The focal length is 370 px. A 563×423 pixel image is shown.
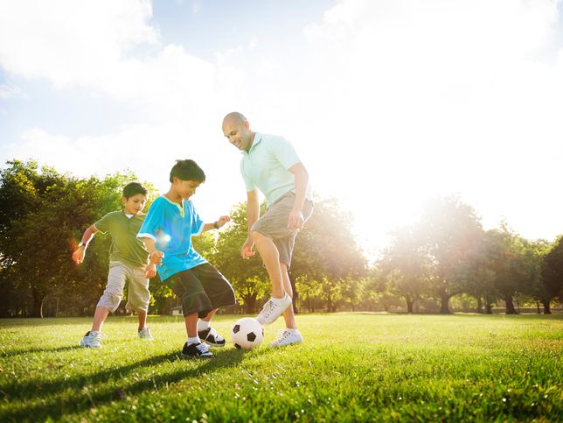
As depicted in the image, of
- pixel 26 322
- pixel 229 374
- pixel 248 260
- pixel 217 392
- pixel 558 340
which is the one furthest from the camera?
pixel 248 260

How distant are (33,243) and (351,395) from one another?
31.5m

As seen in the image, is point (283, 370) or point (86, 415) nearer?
point (86, 415)

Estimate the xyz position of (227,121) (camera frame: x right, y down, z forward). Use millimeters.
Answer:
(-772, -1291, 5254)

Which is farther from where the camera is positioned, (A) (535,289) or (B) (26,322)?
(A) (535,289)

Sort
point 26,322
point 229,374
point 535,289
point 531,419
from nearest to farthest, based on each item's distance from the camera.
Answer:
point 531,419 < point 229,374 < point 26,322 < point 535,289

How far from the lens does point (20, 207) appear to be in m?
31.5

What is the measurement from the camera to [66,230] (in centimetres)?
2717

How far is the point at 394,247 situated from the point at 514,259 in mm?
12736

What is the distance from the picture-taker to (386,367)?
3172 mm

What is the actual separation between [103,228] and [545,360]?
6.77 metres

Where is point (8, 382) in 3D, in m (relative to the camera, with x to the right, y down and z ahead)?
(-2.09, 1.30, 2.80)

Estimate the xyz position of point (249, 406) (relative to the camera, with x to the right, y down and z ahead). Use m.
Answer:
(-0.19, 1.14, 2.14)

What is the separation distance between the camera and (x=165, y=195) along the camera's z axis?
510 centimetres

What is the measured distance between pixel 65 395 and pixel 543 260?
58301 mm

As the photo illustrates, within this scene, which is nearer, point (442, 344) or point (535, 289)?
point (442, 344)

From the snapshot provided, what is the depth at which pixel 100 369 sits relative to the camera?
334 cm

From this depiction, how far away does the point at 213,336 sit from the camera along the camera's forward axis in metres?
5.27

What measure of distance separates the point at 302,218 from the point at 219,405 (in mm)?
3025

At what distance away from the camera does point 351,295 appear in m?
44.0

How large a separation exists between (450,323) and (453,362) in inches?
391

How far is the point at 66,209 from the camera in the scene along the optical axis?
2862 centimetres

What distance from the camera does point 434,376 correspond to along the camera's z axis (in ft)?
9.32
